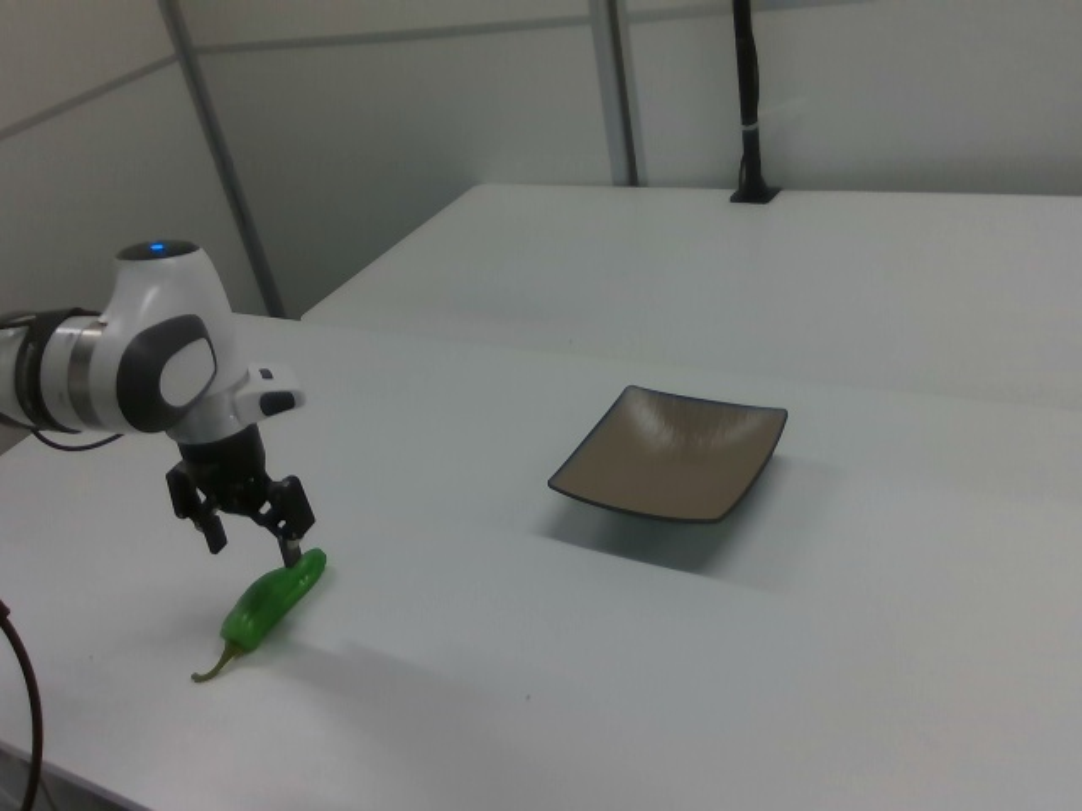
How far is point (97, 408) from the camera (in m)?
0.82
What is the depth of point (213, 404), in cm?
93.1
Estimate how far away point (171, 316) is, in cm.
85.7
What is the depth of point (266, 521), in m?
1.01
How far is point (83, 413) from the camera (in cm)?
82.9
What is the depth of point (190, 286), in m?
0.88
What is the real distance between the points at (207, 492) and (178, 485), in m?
0.03
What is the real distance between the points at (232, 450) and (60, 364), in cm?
18.9
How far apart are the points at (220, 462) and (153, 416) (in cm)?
14.3
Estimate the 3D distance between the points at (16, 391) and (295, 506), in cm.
27.6
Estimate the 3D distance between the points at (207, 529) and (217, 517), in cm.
1.8
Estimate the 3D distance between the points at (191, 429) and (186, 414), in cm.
1.7
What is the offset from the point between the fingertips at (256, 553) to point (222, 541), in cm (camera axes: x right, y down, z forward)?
-4.0, -1.0, 1.5
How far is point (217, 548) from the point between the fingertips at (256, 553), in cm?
4.4
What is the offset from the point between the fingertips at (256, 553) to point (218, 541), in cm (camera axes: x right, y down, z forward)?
-4.2, -1.1, 1.0
